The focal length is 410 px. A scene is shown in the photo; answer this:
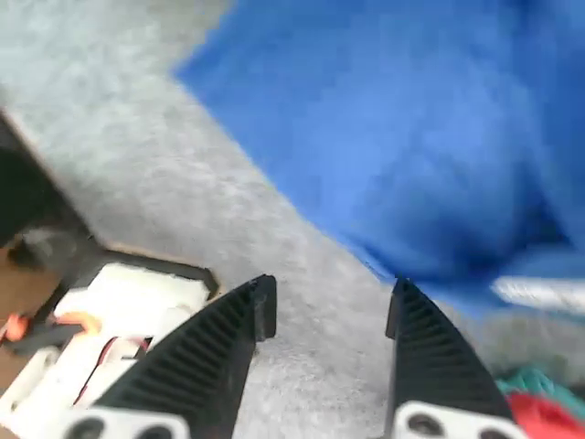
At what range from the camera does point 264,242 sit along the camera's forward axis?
0.695 ft

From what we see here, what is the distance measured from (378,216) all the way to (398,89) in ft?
0.19

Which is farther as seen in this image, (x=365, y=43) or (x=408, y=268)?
(x=408, y=268)

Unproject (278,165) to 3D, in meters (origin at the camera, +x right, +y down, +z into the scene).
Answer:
(-0.004, -0.023, 0.186)

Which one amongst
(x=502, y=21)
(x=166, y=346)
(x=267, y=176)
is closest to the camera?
(x=166, y=346)

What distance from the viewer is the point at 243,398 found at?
28.7cm

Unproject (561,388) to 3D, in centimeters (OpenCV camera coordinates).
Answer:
(16.2, 10.2, 24.5)

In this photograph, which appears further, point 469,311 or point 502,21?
point 469,311

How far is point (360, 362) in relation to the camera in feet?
0.84

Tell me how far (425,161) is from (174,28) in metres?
0.12

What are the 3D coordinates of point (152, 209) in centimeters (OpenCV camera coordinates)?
(-6.8, -0.3, 20.7)

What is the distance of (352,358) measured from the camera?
25.5cm

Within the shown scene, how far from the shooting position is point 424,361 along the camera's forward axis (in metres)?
0.09

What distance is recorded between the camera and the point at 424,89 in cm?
16.3

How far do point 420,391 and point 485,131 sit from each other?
12.4 centimetres

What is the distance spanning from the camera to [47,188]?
0.681 ft

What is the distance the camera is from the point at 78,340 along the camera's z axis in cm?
23.2

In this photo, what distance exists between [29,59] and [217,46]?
80 millimetres

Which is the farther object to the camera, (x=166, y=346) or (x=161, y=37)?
(x=161, y=37)

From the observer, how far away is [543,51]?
0.495 feet

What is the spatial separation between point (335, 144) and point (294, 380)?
0.549 feet

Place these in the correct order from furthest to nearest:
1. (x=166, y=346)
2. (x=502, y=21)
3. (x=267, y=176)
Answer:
(x=267, y=176) > (x=502, y=21) > (x=166, y=346)

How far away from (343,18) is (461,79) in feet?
0.17
